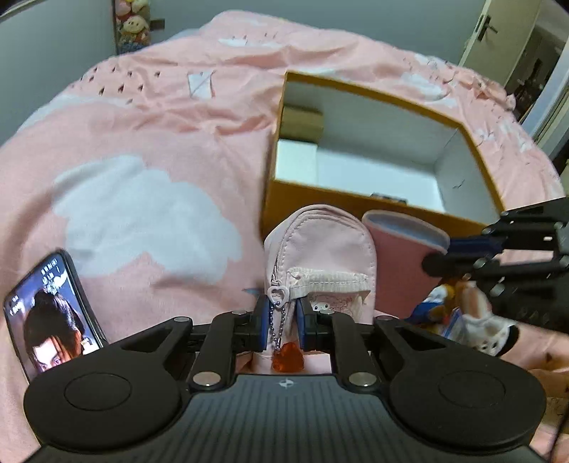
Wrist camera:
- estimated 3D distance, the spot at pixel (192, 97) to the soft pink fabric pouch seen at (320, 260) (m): 0.364
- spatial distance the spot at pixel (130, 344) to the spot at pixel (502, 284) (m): 0.188
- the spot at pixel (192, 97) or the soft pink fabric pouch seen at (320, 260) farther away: spot at pixel (192, 97)
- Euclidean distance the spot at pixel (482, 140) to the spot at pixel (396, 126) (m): 0.425
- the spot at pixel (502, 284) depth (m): 0.120
